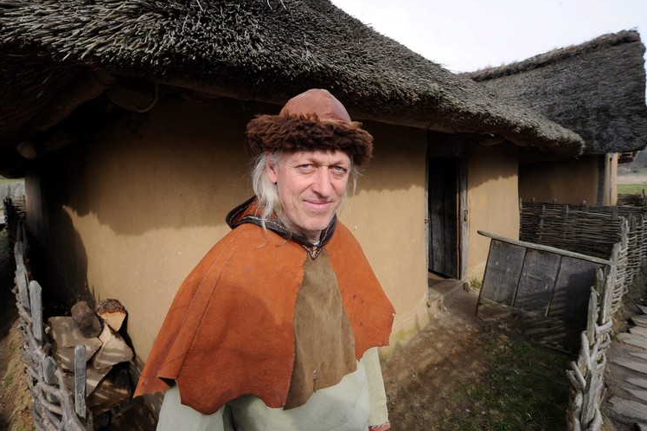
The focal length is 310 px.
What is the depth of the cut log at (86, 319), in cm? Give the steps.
Endpoints: (75, 303), (98, 337)
True span ≈ 35.7 cm
Span in pixels = √((98 − 75)² + (337 − 303)²) = 41 px
Depth = focal length × true span ÷ span in pixels = 310 × 35.7 ÷ 41 = 269.9 cm
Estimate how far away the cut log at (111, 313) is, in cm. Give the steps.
Endpoints: (98, 302), (123, 327)
True span ≈ 31.0 cm
Span in pixels = √((123 − 98)² + (327 − 302)²) = 35 px
Depth = focal length × true span ÷ span in pixels = 310 × 31.0 ÷ 35 = 274.6 cm
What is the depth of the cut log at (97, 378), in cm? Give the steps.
Endpoints: (110, 366), (86, 395)
True span ≈ 31.1 cm
Span in pixels = √((110 − 86)² + (395 − 366)²) = 38 px
Depth = focal length × true span ÷ span in pixels = 310 × 31.1 ÷ 38 = 253.7 cm
